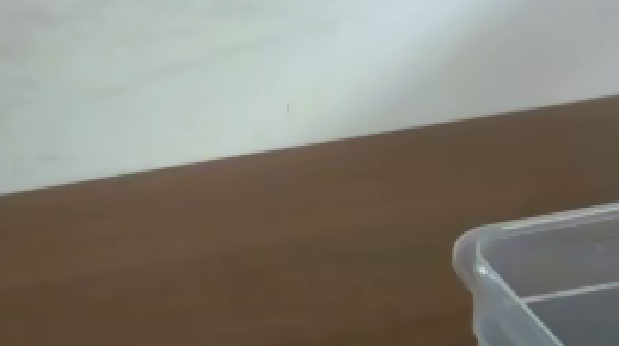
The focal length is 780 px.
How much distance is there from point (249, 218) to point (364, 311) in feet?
0.427

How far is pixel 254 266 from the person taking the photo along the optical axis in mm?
476

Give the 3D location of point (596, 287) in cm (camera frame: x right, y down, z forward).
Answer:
(10.6, 4.5, 32.1)

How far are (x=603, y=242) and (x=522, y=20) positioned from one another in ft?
1.207

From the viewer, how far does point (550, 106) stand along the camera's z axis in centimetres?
68.8

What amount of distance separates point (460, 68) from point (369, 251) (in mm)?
222

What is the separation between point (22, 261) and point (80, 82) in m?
0.150

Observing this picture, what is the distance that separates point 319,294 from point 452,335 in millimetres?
76

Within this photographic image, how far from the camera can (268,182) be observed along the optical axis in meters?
0.582

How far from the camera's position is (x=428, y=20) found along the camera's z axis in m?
0.629

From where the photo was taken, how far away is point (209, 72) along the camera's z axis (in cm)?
59.4

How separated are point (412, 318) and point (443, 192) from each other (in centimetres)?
15.1

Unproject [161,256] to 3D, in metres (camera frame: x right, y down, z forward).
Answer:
(-0.094, 0.053, 0.487)

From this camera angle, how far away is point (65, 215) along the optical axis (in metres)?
0.546

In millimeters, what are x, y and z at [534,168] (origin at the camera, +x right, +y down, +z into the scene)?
(150, -1, 586)

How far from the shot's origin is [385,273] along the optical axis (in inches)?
18.25

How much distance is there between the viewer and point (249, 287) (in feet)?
1.486

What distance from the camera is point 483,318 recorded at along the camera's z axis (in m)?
0.277
